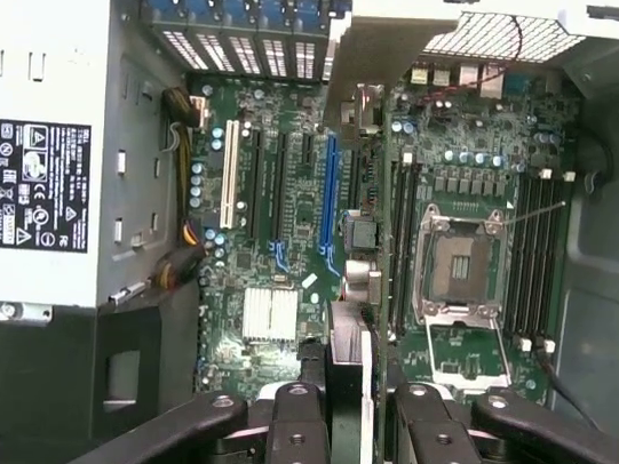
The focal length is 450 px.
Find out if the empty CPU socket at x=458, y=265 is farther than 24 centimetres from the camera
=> yes
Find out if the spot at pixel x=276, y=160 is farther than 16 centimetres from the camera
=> yes
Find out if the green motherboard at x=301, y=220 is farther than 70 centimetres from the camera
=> no
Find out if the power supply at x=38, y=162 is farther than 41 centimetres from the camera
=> no
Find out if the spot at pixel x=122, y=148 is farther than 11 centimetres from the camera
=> yes
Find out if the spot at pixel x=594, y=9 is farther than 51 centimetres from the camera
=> no
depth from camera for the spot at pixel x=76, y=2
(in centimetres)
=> 22
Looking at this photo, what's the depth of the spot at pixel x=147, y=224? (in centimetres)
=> 30
